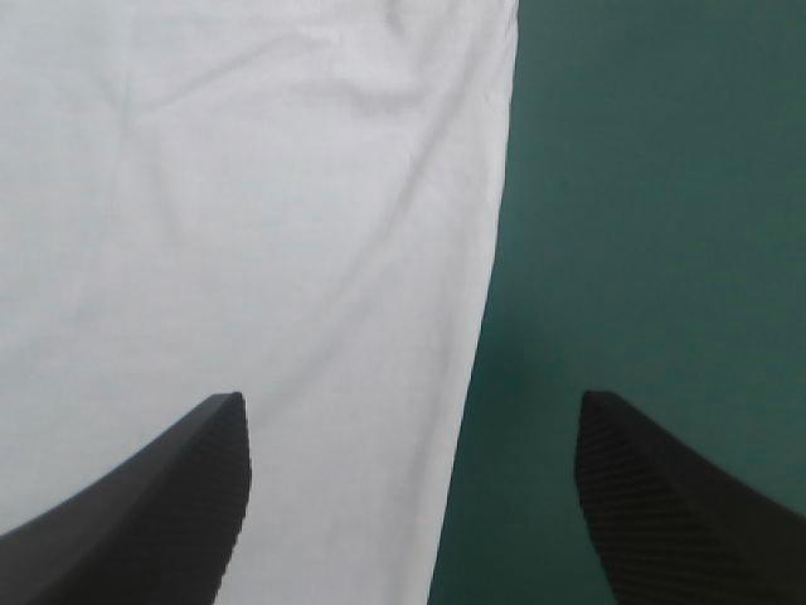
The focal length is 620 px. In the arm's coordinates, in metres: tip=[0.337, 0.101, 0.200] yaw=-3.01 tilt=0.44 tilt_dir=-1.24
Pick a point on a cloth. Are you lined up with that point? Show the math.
Cloth: at (249, 188)
Where the gripper would land: (432, 375)
Gap right in the picture ≈ -0.073 m
Gap up in the picture ≈ 0.072 m
Picture right, in the arm's axes = (cos(yaw), sin(yaw)) = (cos(-3.01), sin(-3.01)) = (-0.991, -0.131)
Picture up, in the arm's axes = (-sin(yaw), cos(yaw)) = (0.131, -0.991)
Move = gap right * picture right + gap up * picture up = -0.073 * (-0.991, -0.131) + 0.072 * (0.131, -0.991) = (0.082, -0.062) m
New position = tip + move = (0.337, 0.101) + (0.082, -0.062) = (0.419, 0.039) m
Distance to move = sqrt(0.082^2 + (-0.062)^2) = 0.103 m
Lined up (within 0.02 m)? 0.103 >= 0.02, so no
